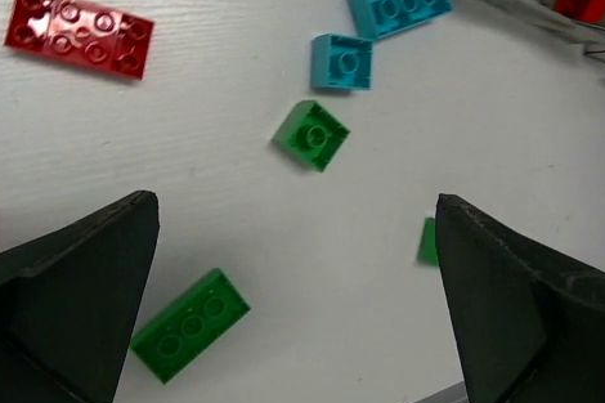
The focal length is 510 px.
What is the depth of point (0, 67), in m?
0.25
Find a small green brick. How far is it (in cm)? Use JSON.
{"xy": [310, 134], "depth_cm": 30.8}
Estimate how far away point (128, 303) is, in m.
0.13
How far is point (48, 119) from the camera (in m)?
0.26
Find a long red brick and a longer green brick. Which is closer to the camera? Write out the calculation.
Long red brick: pixel (79, 30), depth ≈ 24.4 cm
Longer green brick: pixel (192, 323), depth ≈ 29.1 cm
Compare the depths: 24.4 < 29.1
Answer: long red brick
